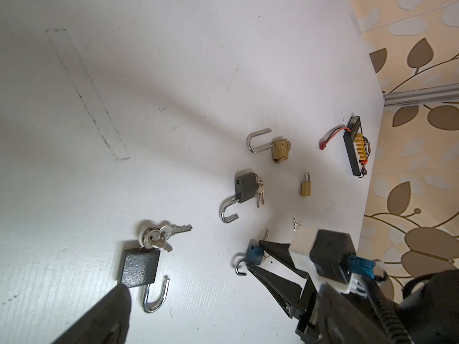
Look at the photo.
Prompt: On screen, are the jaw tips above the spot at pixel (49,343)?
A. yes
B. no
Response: A. yes

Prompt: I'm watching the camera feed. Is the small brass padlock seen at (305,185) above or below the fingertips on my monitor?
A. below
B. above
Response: B. above

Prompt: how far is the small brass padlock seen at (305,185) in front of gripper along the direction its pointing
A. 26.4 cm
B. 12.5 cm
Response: A. 26.4 cm

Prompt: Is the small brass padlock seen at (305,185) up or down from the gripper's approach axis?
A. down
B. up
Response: A. down

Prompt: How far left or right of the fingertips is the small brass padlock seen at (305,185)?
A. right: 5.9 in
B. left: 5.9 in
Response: A. right: 5.9 in

